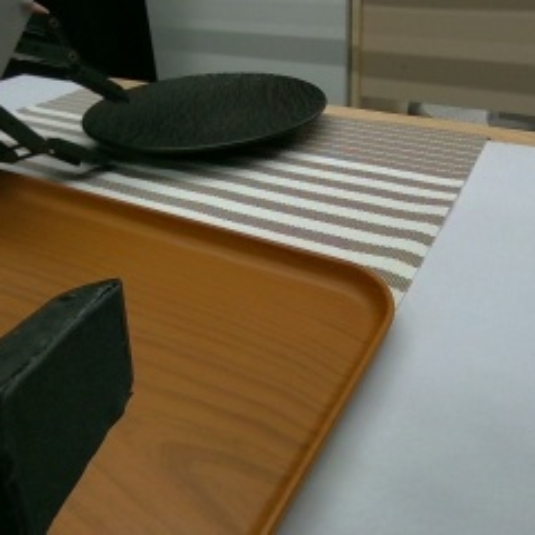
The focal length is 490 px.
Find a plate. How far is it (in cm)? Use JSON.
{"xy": [224, 110], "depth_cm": 44.9}
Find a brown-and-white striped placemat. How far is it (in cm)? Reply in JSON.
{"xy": [342, 192], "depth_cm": 32.6}
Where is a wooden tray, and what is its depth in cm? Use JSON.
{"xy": [261, 317], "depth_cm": 22.3}
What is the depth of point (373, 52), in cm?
141.8
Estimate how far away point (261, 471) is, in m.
0.16
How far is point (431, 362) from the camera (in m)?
0.20
